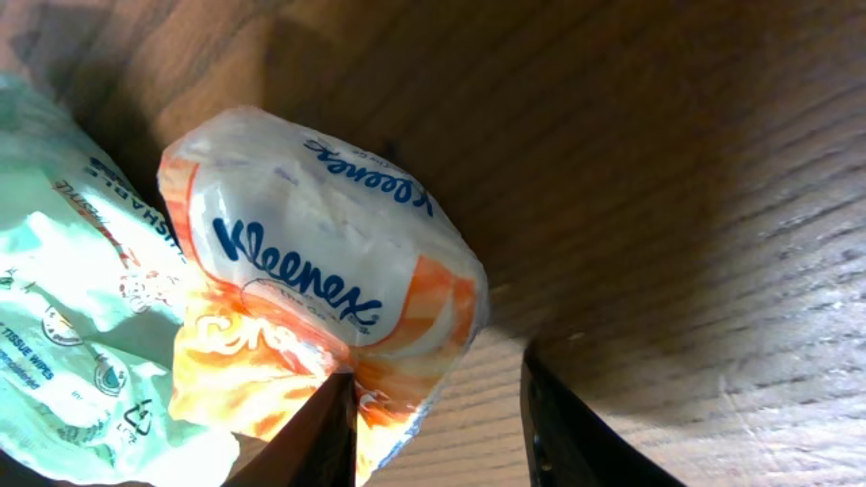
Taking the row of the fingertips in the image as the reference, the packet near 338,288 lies above it.
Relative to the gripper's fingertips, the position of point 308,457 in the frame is lower.
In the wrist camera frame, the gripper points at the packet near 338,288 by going up.
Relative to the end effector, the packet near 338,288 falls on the left.
